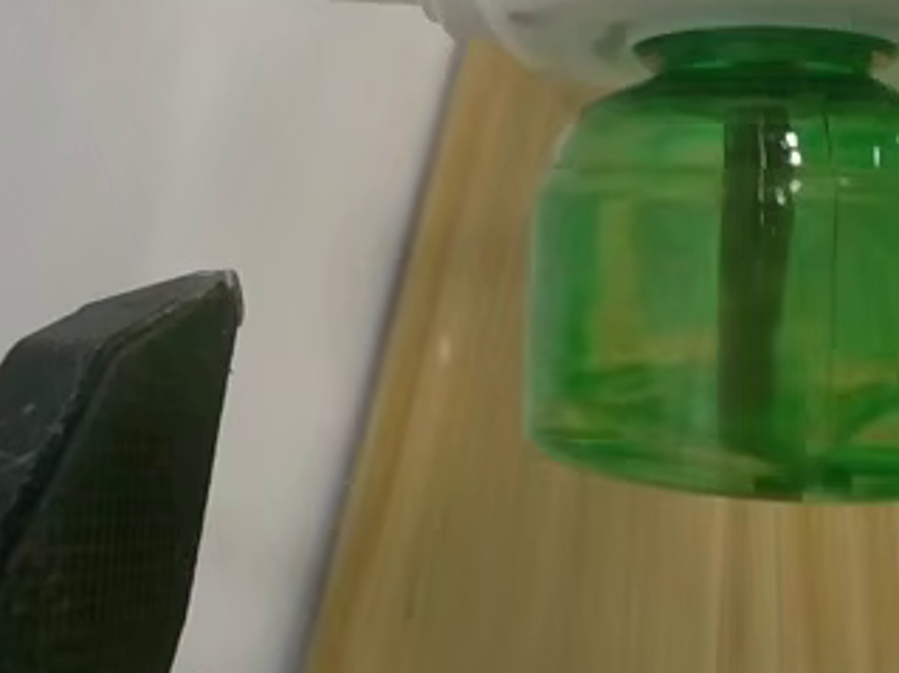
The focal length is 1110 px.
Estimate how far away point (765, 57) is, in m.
0.09
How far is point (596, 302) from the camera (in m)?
0.09
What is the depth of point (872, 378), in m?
0.09
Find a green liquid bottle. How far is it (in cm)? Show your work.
Location: (770, 249)
Edges: (757, 495), (778, 28)
Apparent span = √((778 - 757)² + (495 - 28)²) = 467 px
True span ≈ 3.8 cm
Depth = focal length · true span / apparent span = 1110 · 3.8 / 467 = 9.0 cm
